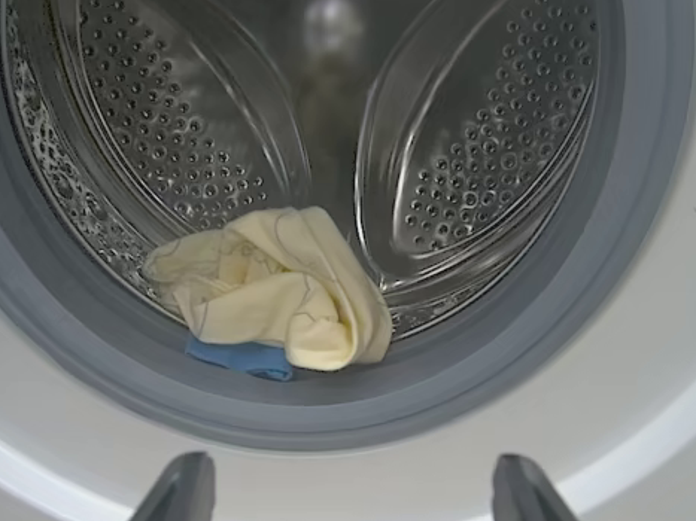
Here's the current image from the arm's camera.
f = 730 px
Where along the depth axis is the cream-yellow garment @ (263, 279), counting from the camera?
41.7 centimeters, roughly.
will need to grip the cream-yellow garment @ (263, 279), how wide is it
10.1 centimeters
